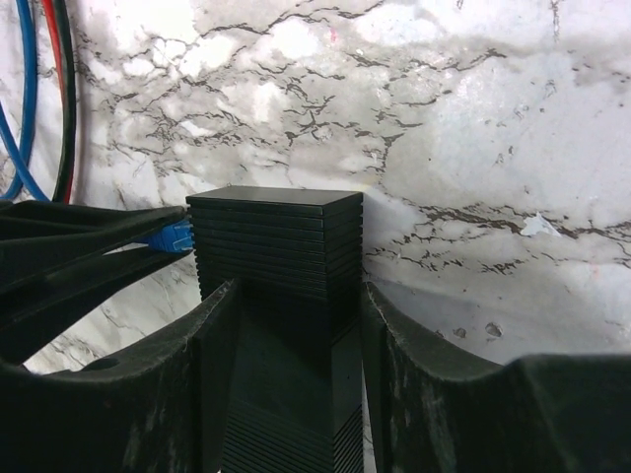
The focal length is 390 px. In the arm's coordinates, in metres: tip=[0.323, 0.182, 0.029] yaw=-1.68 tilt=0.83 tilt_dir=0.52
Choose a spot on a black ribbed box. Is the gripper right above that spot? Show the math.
Black ribbed box: pixel (290, 241)
Spot straight below the gripper: (303, 289)
Offset right in the image ≈ 0.004 m
Offset up in the image ≈ 0.023 m
Image right, in the arm's axes = (cos(yaw), sin(yaw)) = (cos(-1.68), sin(-1.68)) = (-0.109, -0.994)
Image up, in the arm's axes = (-sin(yaw), cos(yaw)) = (0.994, -0.109)
Move = offset right × image right + offset up × image up = 0.004 × (-0.109, -0.994) + 0.023 × (0.994, -0.109) = (0.022, -0.006) m
Goal = tip + move = (0.323, 0.182) + (0.022, -0.006) = (0.345, 0.176) m
Length of the move = √(0.022² + (-0.006)²) = 0.023 m
Lined up (within 0.02 m)? 0.023 ≥ 0.02, so no
